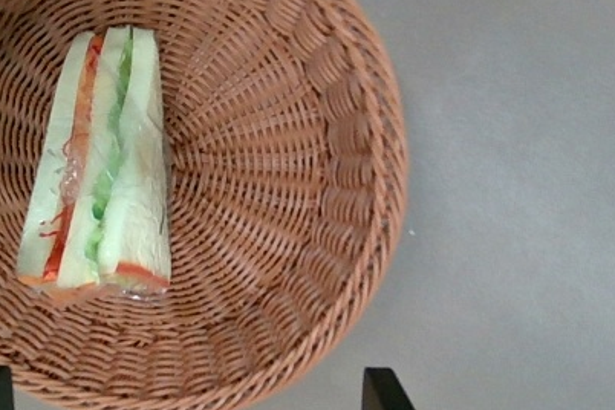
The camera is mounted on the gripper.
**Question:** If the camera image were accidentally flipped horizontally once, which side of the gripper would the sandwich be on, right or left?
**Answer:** right

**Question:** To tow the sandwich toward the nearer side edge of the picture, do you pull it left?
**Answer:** yes

